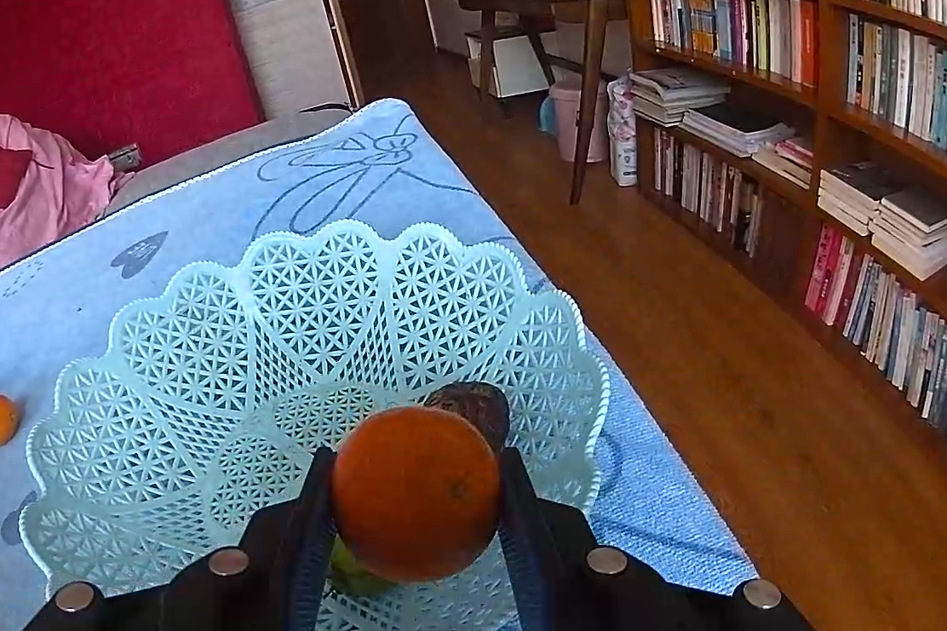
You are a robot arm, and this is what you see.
Tell me how far into the scene the orange seen at 416,475 sits, measured from the camera. In inches, please. Answer in a sentence. -> Looking through the camera, the orange seen at 416,475 is about 3.9 inches away.
How much jaw opening does the orange seen at 416,475 require? In inches, please. Answer in a sentence. -> The width across the orange seen at 416,475 works out to 1.3 inches.
Would you say the long bookshelf seen at 828,117 or the basket seen at 208,403 is farther from the camera? Answer in a sentence. -> Comparing the basket seen at 208,403 and the long bookshelf seen at 828,117, the more distant object is the long bookshelf.
